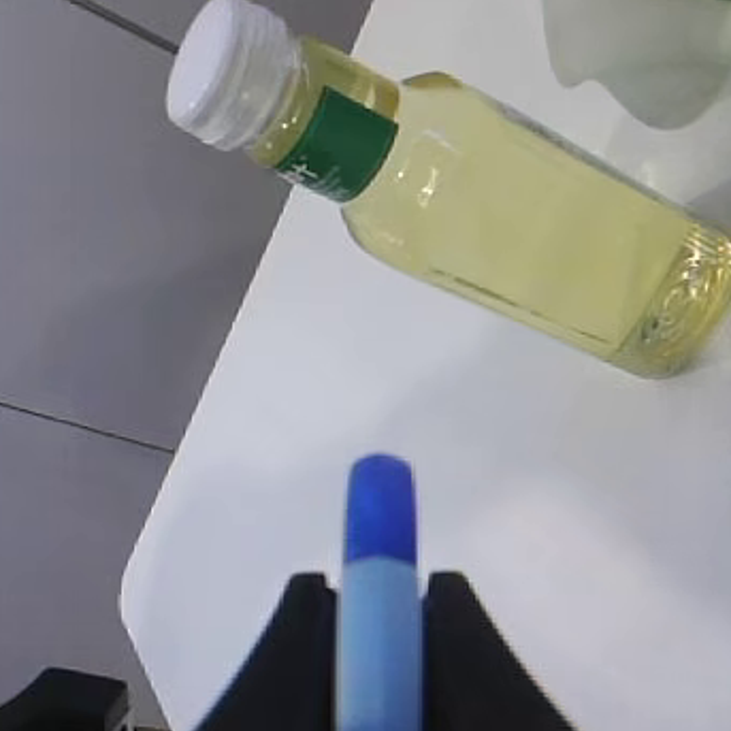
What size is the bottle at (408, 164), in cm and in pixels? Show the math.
Physical span ≈ 20.9 cm
Opposite edges: (183, 44), (713, 327)
Span in the image = √((713 − 183)² + (327 − 44)²) = 601 px
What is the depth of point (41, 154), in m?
0.938
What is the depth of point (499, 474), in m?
0.460
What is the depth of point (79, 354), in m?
1.048
